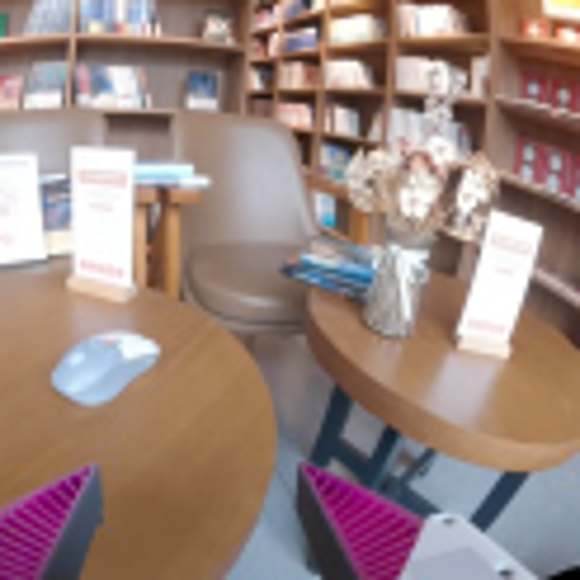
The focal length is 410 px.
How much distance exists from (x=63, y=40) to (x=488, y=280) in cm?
193.2

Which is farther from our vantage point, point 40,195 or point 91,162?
point 40,195

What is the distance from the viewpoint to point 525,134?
1797 mm

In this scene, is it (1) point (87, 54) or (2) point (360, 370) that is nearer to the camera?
(2) point (360, 370)

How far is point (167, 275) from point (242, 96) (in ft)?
4.60

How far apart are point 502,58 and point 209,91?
5.197 feet

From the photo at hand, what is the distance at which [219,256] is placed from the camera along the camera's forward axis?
42.88 inches

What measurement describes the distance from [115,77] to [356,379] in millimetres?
1824

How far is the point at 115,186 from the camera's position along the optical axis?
0.50 m

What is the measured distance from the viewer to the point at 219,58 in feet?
6.72

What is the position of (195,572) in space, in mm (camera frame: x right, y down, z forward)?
(-52, 184, 218)

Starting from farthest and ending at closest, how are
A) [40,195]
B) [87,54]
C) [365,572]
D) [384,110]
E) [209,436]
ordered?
[384,110] > [87,54] > [40,195] > [209,436] > [365,572]

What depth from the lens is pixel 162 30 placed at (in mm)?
1853

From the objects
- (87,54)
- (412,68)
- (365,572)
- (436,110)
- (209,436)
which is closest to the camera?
(365,572)

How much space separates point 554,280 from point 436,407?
1642 mm

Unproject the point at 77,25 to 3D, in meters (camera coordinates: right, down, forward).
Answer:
(-0.899, -1.269, 1.442)

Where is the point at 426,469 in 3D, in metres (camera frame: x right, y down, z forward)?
(0.410, 0.488, 1.046)

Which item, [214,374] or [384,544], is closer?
[384,544]

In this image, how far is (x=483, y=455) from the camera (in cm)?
41.8

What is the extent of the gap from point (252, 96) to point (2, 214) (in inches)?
160.28

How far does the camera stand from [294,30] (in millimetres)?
3325

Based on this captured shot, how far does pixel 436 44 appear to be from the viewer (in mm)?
1986

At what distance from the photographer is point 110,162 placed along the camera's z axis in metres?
0.49
